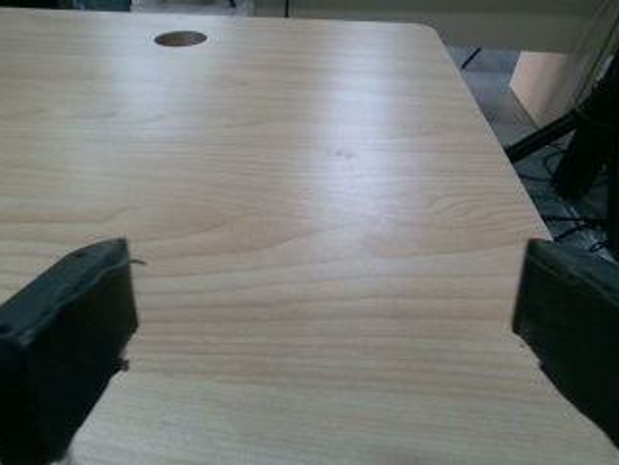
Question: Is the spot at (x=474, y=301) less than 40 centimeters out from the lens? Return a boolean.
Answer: True

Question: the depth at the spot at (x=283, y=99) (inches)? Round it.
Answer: 12

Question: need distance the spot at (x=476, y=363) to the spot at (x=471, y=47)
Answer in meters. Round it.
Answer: 1.57

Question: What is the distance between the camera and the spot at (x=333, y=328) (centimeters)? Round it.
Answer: 15

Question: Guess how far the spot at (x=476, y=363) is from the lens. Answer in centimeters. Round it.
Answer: 15

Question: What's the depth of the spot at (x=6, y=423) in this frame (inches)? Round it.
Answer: 2

